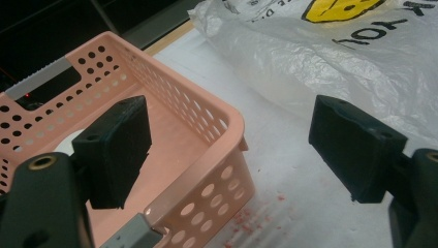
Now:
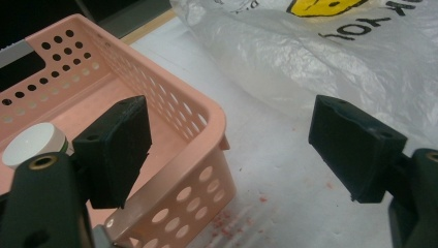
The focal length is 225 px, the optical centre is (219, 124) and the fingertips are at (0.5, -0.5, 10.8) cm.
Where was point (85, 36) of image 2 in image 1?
[114, 51]
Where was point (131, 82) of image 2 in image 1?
[156, 90]
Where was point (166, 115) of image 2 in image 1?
[189, 120]
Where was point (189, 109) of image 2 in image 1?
[211, 114]
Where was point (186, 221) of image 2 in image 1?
[210, 216]
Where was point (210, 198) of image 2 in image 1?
[231, 196]
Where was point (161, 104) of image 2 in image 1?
[185, 111]
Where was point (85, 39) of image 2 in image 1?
[114, 53]
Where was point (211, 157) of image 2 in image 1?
[231, 157]
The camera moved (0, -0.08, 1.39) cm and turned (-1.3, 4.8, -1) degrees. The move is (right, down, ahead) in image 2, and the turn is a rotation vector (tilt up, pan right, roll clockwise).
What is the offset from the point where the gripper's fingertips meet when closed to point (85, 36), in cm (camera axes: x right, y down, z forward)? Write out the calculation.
Same point in image 1: (114, 51)
Lens distortion: small
Without the rotation = (114, 51) rotated by (1.3, -4.8, 1) degrees = (91, 40)
Shift in x = 91 - 85 = 6 px, too small to triangulate
Depth ≈ 28.0 cm
Right of the camera ≈ -16.9 cm
Down from the camera ≈ -11.1 cm
Offset = (right, down, depth) - fingertips = (-16.9, -11.1, 28.0) - (0.5, -0.5, 10.8) = (-17.4, -10.6, 17.2) cm
Between the fingers? no
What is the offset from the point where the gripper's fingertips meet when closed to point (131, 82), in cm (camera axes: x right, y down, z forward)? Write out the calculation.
Same point in image 1: (156, 90)
Lens distortion: small
Without the rotation = (156, 90) rotated by (1.3, -4.8, 1) degrees = (136, 82)
Shift in x = 136 - 131 = 5 px, too small to triangulate
Depth ≈ 23.4 cm
Right of the camera = (x - centre x) · depth / focal length = (131 - 219) · 23.4 / 225 = -9.2 cm
Down from the camera = (y - centre y) · depth / focal length = (82 - 124) · 23.4 / 225 = -4.4 cm
Offset = (right, down, depth) - fingertips = (-9.2, -4.4, 23.4) - (0.5, -0.5, 10.8) = (-9.7, -3.9, 12.6) cm
Between the fingers? no
